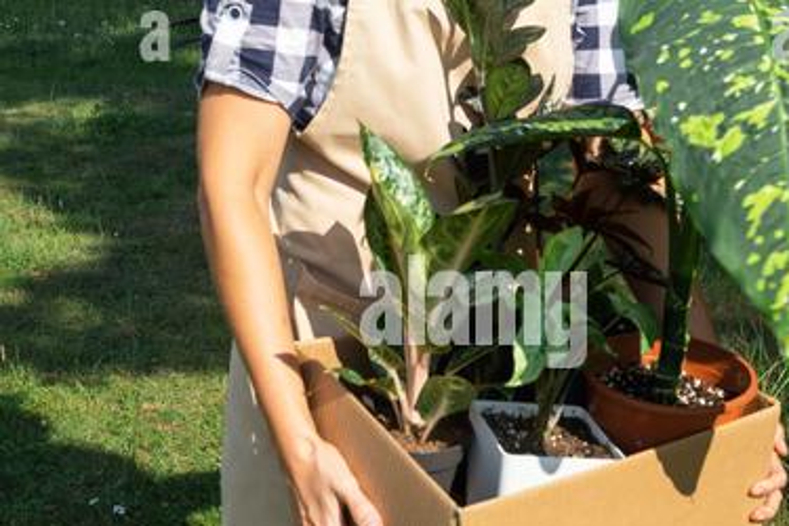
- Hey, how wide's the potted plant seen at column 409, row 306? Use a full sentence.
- For the potted plant seen at column 409, row 306, the width is 0.6 feet.
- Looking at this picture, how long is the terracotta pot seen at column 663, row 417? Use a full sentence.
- The real-world length of the terracotta pot seen at column 663, row 417 comes to approximately 0.5 feet.
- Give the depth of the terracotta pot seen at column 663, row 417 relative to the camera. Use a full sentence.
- The camera sees the terracotta pot seen at column 663, row 417 at a depth of 6.0 feet.
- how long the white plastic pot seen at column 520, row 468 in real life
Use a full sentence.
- Judging from the image, the white plastic pot seen at column 520, row 468 is about 0.4 feet long.
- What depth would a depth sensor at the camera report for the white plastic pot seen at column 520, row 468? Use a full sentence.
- The depth at the white plastic pot seen at column 520, row 468 is 5.8 feet.
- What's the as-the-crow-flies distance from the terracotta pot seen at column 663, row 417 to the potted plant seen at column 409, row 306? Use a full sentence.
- The straight-line distance between the terracotta pot seen at column 663, row 417 and the potted plant seen at column 409, row 306 is 0.9 feet.
